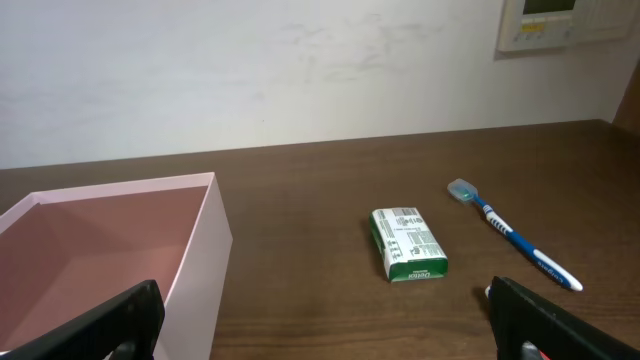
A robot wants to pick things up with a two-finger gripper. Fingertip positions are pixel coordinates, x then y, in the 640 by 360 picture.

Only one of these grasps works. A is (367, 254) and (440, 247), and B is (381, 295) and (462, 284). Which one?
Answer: A

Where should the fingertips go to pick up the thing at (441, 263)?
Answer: [[363, 253], [435, 232]]

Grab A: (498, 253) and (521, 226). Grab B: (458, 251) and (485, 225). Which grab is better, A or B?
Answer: A

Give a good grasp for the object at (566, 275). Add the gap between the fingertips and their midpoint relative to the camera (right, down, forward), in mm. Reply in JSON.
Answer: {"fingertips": [[469, 225], [512, 218]], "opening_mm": 54, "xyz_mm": [204, 50, 377]}

